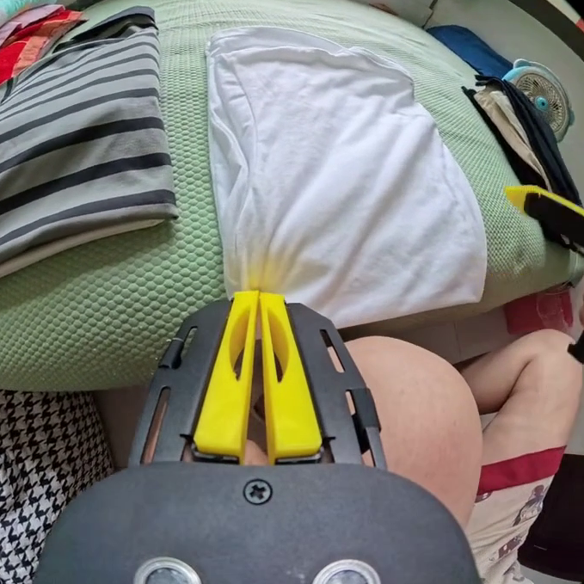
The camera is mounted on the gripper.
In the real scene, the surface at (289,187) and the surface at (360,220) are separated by 6.8 cm, point to point.
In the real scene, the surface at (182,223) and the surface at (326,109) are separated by 20.5 cm, point to point.
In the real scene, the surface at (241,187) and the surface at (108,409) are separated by 63.2 cm, point to point.
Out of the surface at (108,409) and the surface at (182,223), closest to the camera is the surface at (182,223).
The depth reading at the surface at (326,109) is 22.9 cm.
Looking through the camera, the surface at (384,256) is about 21.1 cm away.
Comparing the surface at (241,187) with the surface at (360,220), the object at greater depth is the surface at (360,220).
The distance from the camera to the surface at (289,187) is 19.6 cm.
